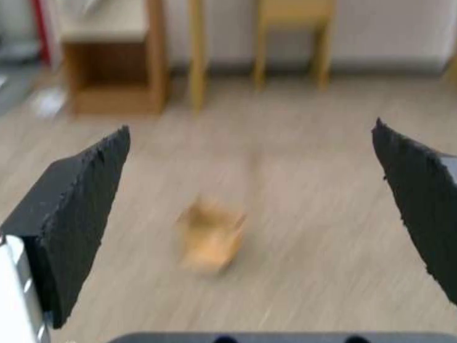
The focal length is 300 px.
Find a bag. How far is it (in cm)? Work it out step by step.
Position in the image: (210, 233)
Edge pixels: (178, 226), (239, 247)
Size in the image = sqrt((239 - 178)^2 + (247 - 226)^2) = 65 px
True size: about 15.4 cm
Distance = focal length * true size / size in the image = 300 * 15.4 / 65 = 71.1 cm
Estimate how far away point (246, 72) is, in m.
1.73
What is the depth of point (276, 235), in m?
0.77
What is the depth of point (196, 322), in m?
0.60
